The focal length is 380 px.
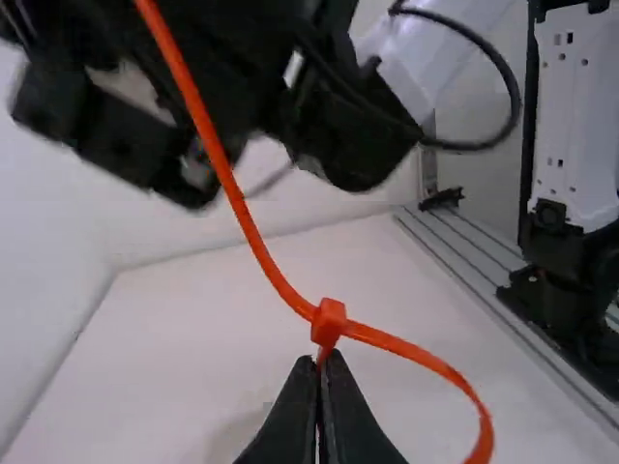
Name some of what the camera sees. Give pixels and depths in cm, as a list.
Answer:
- strap (222, 165): 11.4 cm

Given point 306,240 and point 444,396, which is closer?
point 444,396

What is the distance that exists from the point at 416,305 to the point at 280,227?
44.4 cm

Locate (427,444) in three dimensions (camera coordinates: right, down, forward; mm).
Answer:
(115, 218, 392)

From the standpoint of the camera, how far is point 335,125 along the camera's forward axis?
8.11 inches

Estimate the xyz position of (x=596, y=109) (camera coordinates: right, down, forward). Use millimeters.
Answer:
(233, -106, 312)

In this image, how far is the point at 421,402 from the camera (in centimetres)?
44.0

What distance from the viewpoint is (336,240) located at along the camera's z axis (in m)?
0.880

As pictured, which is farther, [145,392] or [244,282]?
[244,282]

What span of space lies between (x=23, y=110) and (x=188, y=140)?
0.169 ft

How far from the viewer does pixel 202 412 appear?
1.566 feet

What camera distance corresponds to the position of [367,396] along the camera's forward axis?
45.9 cm

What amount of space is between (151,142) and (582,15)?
336 millimetres

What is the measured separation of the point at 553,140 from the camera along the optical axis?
0.347 metres

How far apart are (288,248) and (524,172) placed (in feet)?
1.644

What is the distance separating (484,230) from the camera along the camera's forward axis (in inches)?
28.52

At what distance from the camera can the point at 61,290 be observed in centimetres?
69.0

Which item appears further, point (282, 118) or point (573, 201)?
point (573, 201)
